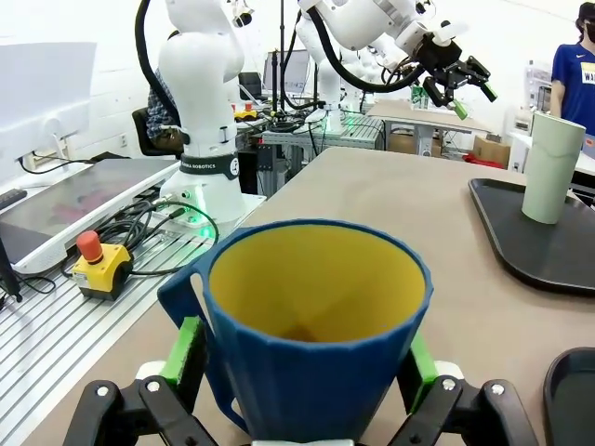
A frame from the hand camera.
Please determine how far apart the surface at (347, 118) and the surface at (277, 79) are.
[A] 540 mm
[B] 779 mm
=> A
What's the spatial distance between the surface at (372, 361) and the surface at (220, 298)?
[A] 30 mm
[B] 60 mm
[C] 121 mm
=> B
Relative to the camera, is the surface at (548, 227) farther off than the surface at (347, 118)?
[A] Yes
[B] No
=> B
The surface at (277, 79): how much farther than the surface at (220, 298)?
[A] 1984 mm
[B] 1228 mm
=> A
Report the depth value at the surface at (104, 296).
[A] 1353 mm
[B] 796 mm
[C] 469 mm
[D] 276 mm
=> C
